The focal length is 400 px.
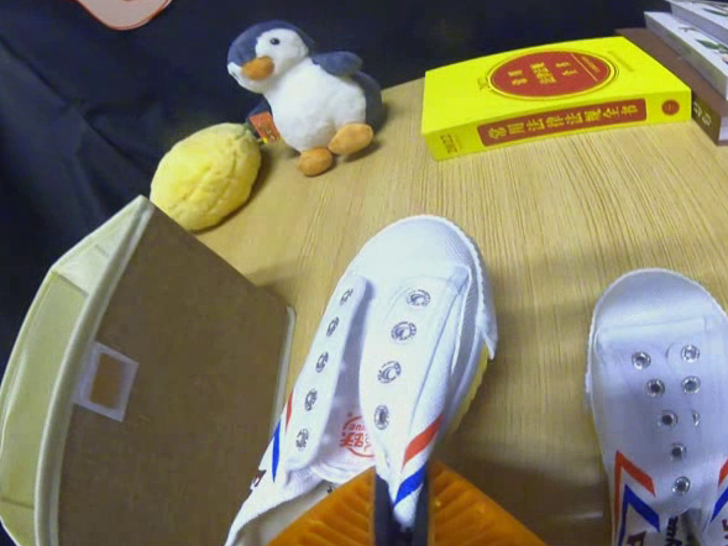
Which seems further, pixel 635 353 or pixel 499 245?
pixel 499 245

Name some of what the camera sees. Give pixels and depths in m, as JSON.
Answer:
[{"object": "storage box", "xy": [139, 409], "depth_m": 0.183}, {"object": "yellow knobbly ball", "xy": [204, 174], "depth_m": 0.459}, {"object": "yellow book", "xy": [553, 95], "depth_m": 0.304}, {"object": "plush penguin", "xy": [309, 98], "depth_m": 0.409}]

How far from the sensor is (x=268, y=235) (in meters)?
0.442

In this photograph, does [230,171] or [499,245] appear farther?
[230,171]

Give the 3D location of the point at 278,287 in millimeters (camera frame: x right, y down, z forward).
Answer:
(-81, 15, 378)

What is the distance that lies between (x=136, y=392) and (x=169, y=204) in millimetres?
363

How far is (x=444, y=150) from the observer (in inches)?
14.24

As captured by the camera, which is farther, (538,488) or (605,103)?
(605,103)

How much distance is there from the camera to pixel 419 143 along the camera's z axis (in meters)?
0.408

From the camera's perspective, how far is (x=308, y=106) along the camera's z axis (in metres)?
0.413

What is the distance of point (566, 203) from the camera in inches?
10.88

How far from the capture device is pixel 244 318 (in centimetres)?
28.7

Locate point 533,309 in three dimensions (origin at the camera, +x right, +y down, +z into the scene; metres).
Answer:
(0.107, 0.025, 0.239)

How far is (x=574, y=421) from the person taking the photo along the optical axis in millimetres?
184

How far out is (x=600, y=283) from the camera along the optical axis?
226 mm

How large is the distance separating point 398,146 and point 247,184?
0.206 m

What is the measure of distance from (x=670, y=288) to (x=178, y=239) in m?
0.291
